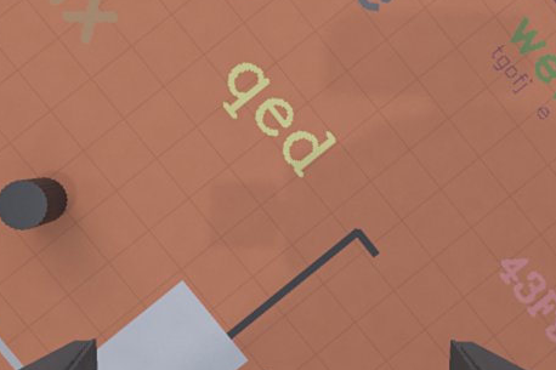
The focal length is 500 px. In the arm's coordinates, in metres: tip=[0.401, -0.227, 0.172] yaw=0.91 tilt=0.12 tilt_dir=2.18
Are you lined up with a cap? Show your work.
Cap: at (30, 203)
Where the gripper would land: (264, 248)
Offset right in the picture ≈ -0.091 m
Offset up in the picture ≈ 0.023 m
Picture right, in the arm's axes = (cos(yaw), sin(yaw)) = (cos(0.91), sin(0.91)) = (0.614, 0.790)
Picture up, in the arm's axes = (-sin(yaw), cos(yaw)) = (-0.790, 0.614)
Move = offset right · picture right + offset up · picture up = -0.091 · (0.614, 0.790) + 0.023 · (-0.790, 0.614) = (-0.074, -0.058) m
Goal = tip + move = (0.401, -0.227) + (-0.074, -0.058) = (0.327, -0.285) m
Length of the move = √((-0.074)² + (-0.058)²) = 0.094 m
Lined up (within 0.02 m)? 0.094 ≥ 0.02, so no
